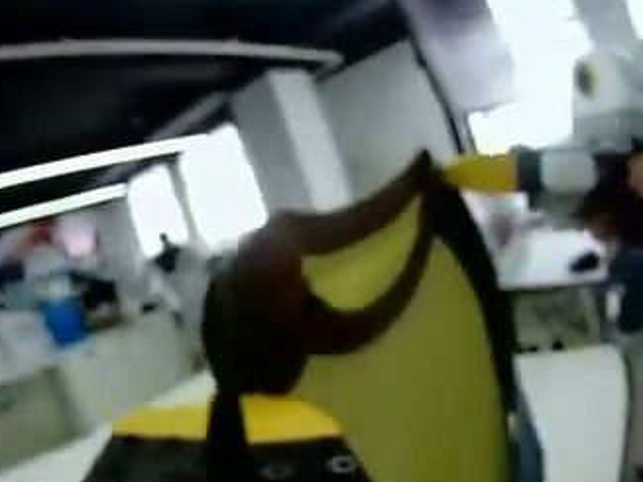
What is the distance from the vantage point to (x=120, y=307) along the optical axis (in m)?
2.582

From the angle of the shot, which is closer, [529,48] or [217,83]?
[529,48]

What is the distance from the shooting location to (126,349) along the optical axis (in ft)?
7.526

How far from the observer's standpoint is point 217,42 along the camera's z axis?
10.824 feet

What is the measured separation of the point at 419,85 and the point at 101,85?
3.416 meters

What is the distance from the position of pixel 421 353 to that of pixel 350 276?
62 millimetres

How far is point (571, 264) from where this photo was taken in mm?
860

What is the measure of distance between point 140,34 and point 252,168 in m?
2.257

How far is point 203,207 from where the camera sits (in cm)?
563.4

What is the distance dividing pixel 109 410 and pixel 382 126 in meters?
4.138

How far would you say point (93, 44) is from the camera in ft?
7.815

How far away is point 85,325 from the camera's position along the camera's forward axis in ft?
7.430

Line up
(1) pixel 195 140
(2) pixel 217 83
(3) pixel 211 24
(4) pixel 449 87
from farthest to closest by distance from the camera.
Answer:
1. (1) pixel 195 140
2. (2) pixel 217 83
3. (3) pixel 211 24
4. (4) pixel 449 87

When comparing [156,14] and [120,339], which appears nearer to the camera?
[120,339]

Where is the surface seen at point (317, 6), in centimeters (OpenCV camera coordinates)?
(6.2, -226.2, 366.1)

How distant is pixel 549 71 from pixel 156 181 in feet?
17.529

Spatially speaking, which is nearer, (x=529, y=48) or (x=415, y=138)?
(x=529, y=48)

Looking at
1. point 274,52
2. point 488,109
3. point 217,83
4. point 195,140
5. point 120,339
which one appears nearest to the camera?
point 488,109

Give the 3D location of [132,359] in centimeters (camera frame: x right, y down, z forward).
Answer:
(-112.2, 74.4, 231.0)

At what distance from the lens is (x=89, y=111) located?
3596mm

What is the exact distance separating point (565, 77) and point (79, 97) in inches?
184.29

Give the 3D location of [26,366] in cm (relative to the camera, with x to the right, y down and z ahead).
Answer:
(-162.9, 76.3, 188.0)

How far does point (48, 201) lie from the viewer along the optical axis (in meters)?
5.104
